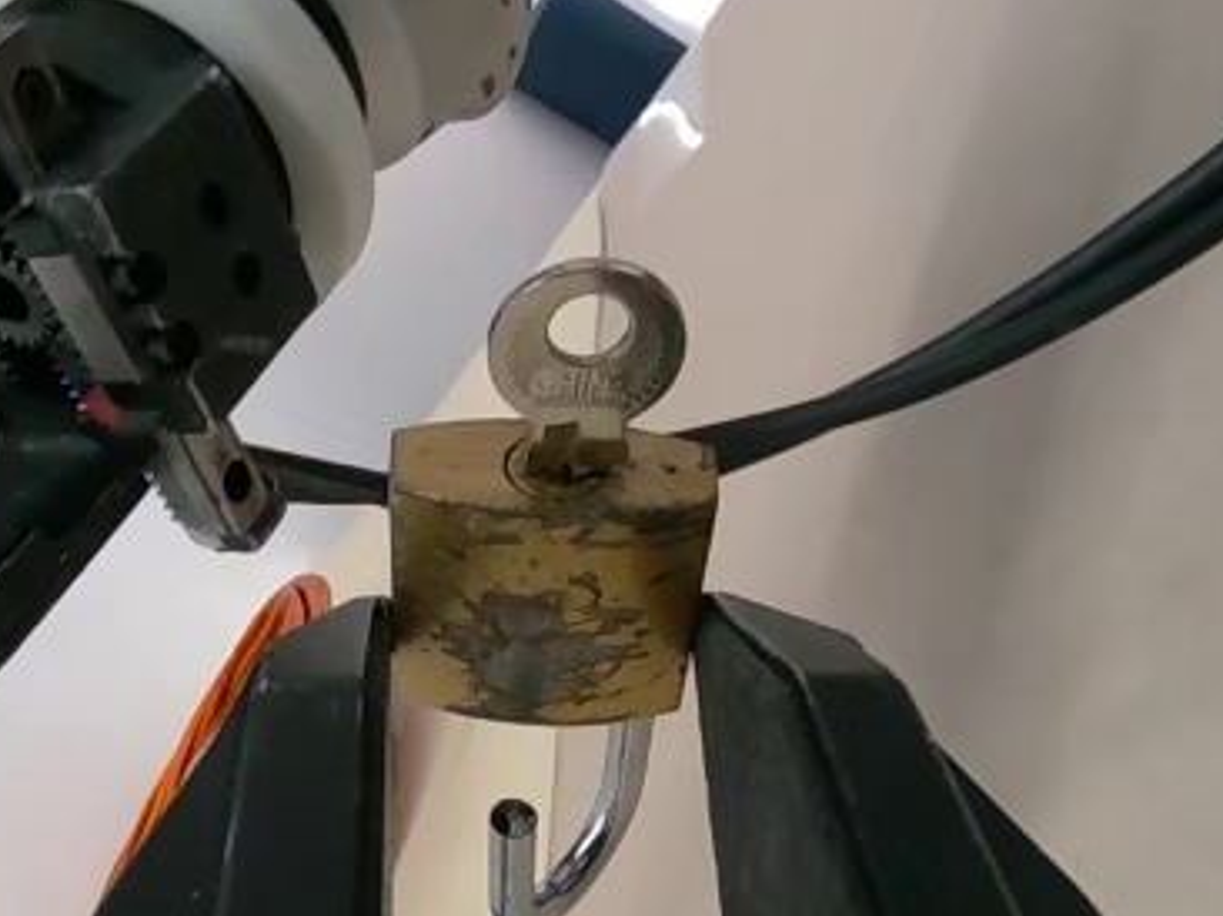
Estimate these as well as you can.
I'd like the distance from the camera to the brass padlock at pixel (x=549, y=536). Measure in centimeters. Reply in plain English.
The distance from the camera to the brass padlock at pixel (x=549, y=536) is 9.9 cm.
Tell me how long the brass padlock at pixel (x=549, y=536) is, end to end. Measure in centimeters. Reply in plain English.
The estimate for the length of the brass padlock at pixel (x=549, y=536) is 3.6 cm.
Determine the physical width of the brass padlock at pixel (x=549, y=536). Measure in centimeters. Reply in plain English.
To fit around the brass padlock at pixel (x=549, y=536), the fingers should spread 2.5 cm.
